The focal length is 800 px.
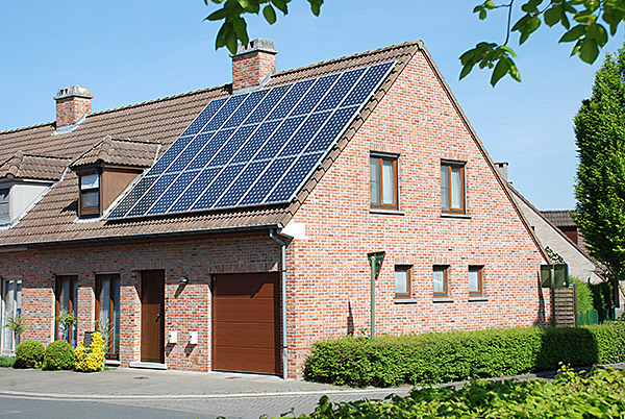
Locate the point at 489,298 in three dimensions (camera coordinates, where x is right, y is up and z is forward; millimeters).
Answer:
(4705, -2373, 21188)

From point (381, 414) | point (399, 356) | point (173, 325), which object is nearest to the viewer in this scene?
point (381, 414)

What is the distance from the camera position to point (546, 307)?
903 inches

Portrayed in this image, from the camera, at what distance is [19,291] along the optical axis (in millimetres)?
23703

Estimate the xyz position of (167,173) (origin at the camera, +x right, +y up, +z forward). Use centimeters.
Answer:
(-386, 95, 2112)

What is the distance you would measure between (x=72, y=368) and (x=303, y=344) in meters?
6.67

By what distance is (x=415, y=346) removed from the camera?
16.1 meters

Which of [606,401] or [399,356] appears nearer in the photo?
[606,401]

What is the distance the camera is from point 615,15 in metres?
5.53

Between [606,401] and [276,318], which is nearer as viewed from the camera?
[606,401]

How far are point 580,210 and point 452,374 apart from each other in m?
16.7

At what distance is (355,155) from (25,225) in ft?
36.0

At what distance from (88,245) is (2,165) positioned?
5.55m

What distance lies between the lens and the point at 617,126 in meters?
30.0

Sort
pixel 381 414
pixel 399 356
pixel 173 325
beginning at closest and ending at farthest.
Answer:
pixel 381 414 → pixel 399 356 → pixel 173 325

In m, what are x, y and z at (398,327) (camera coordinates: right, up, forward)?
(2.02, -2.78, 18.67)

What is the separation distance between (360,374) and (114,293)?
27.0 ft

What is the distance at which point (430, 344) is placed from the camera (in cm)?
1648

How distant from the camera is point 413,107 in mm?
19938

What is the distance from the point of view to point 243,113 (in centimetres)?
2203

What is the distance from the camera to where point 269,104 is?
70.7ft

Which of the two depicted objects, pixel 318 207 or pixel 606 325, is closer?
pixel 318 207

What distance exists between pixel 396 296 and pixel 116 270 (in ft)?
23.9
